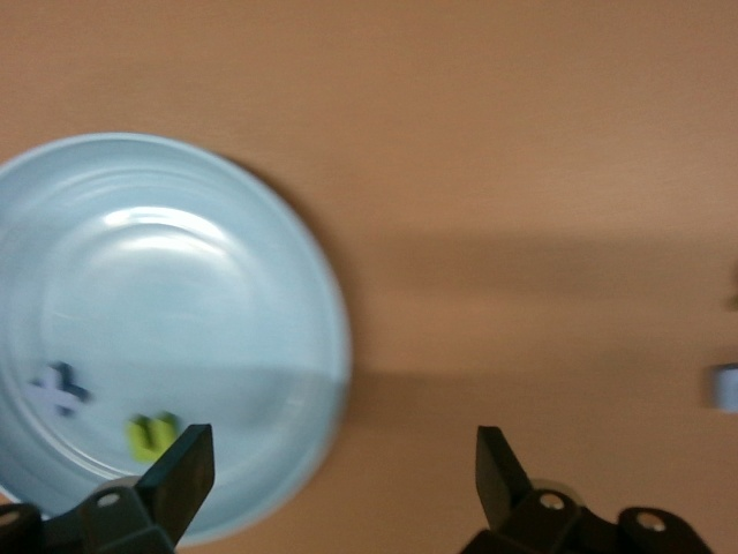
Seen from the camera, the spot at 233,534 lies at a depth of 10 in.
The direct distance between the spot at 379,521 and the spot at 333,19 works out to 10 in.
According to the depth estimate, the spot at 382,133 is 9 in from the camera.
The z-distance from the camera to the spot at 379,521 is 10 in.
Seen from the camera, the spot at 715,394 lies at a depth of 9 in.
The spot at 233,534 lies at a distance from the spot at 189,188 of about 7 in.
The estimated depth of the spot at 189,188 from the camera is 8 in.
